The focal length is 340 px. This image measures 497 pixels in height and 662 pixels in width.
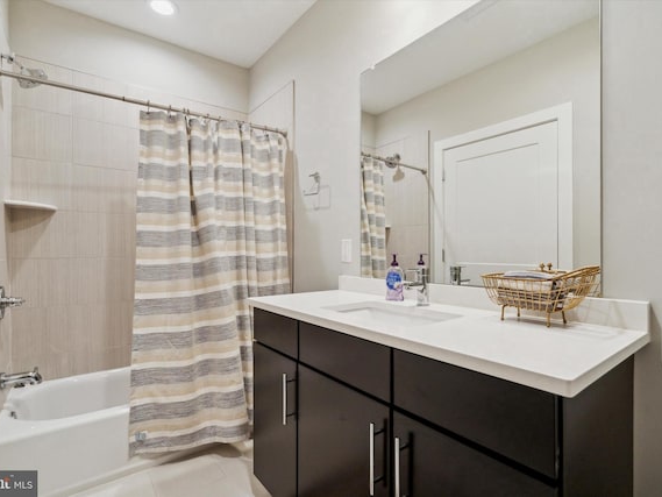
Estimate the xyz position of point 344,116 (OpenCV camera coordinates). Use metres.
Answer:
(0.08, -0.72, 1.87)

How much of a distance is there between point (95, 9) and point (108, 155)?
0.88m

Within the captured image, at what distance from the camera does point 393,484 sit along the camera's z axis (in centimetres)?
88

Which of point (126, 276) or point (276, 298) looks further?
point (126, 276)

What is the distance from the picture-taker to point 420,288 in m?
1.41

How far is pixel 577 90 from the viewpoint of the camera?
1030 mm

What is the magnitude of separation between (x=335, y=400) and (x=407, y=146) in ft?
3.64

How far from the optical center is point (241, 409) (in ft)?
6.40

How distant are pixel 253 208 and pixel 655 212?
1.83 meters

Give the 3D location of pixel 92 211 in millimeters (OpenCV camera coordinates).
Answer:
(-1560, -243, 2224)

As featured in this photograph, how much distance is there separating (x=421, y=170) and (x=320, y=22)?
1.23 metres

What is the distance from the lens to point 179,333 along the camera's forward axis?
184 centimetres

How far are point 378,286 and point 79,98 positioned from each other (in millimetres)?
2213

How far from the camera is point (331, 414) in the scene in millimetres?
1115

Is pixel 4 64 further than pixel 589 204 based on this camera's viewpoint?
Yes

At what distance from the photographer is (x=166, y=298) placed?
1812 millimetres

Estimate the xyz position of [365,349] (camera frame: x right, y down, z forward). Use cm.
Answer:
(10, 29, 98)

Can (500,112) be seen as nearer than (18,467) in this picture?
Yes

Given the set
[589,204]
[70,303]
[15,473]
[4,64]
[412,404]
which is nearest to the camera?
[412,404]

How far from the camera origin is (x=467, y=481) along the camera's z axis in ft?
2.39

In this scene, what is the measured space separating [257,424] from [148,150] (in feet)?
4.97

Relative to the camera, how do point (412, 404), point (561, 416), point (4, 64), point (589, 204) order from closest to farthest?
1. point (561, 416)
2. point (412, 404)
3. point (589, 204)
4. point (4, 64)

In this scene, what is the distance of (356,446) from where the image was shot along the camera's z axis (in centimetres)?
101
